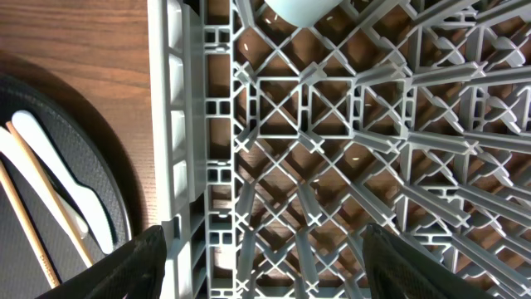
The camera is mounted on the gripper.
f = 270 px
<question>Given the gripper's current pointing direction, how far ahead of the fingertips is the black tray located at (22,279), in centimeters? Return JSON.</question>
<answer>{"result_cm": 14.3}</answer>
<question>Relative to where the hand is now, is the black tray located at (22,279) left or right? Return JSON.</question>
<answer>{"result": "left"}</answer>
